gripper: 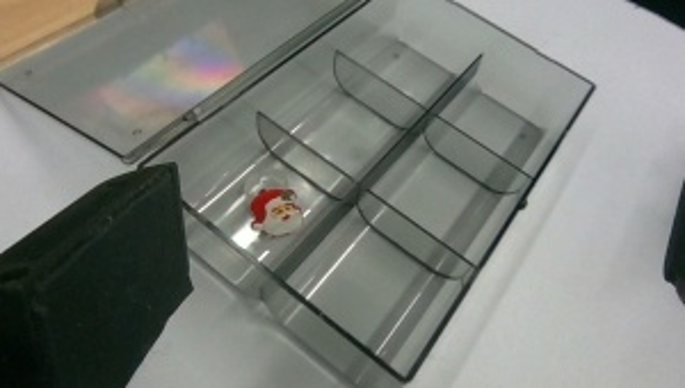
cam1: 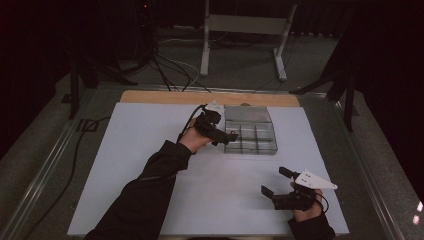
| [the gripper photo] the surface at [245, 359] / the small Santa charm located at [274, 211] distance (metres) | 0.060 |
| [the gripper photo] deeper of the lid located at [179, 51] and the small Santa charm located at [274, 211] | lid |
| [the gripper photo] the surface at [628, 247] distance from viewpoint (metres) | 0.248 |
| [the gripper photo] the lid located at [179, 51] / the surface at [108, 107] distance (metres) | 0.052 |
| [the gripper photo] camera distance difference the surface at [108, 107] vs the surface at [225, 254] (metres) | 0.065 |
